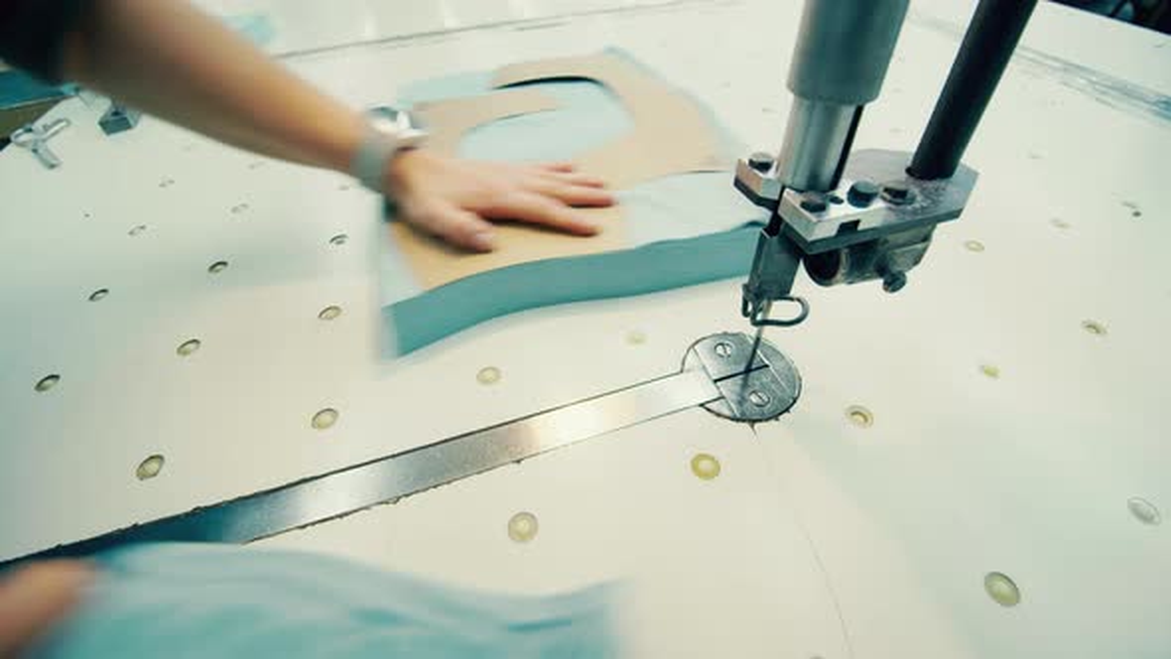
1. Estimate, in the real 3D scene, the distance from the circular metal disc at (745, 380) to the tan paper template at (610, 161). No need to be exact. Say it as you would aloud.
Twenty-one centimetres
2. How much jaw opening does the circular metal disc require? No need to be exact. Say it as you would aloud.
Seven centimetres
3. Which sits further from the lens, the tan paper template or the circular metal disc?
The tan paper template
